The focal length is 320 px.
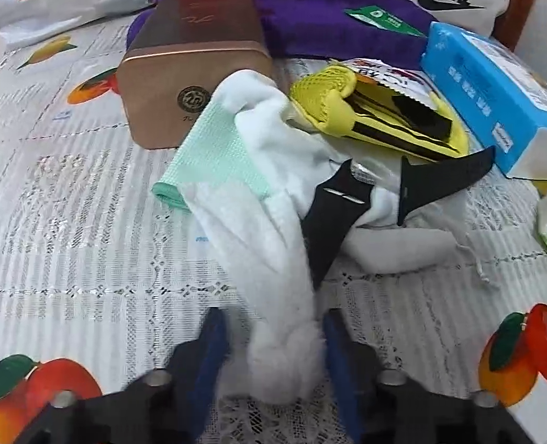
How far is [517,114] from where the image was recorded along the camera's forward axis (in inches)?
6.65

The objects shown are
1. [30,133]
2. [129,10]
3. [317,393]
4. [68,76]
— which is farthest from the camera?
[129,10]

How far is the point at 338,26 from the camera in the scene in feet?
0.789

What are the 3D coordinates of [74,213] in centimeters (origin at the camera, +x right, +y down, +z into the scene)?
(-10.7, -0.5, 14.8)

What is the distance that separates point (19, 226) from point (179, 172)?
0.335 feet

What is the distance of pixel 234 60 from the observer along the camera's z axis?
5.71 inches

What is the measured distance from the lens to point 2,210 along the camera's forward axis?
146 millimetres

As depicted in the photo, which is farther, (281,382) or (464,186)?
(464,186)

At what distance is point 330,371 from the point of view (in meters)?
0.100

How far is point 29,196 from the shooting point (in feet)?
0.503

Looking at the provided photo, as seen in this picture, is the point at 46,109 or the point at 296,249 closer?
the point at 296,249

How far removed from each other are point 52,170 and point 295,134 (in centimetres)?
15.1

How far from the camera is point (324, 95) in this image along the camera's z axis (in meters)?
0.138

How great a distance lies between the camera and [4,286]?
12.0cm

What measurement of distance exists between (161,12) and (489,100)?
0.813 feet

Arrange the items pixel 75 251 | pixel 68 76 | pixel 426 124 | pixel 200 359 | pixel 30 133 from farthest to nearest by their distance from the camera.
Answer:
1. pixel 68 76
2. pixel 30 133
3. pixel 426 124
4. pixel 75 251
5. pixel 200 359

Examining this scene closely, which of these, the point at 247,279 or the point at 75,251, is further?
the point at 75,251

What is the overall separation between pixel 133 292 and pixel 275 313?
0.212ft

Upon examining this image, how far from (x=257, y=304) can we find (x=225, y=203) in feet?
0.137

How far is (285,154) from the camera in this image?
0.491 ft

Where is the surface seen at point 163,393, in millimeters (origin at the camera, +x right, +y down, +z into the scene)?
(-28, 43, 70)

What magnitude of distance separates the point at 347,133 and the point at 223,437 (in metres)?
0.137

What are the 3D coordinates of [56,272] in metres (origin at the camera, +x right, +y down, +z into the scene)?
(-0.105, 0.023, 0.128)
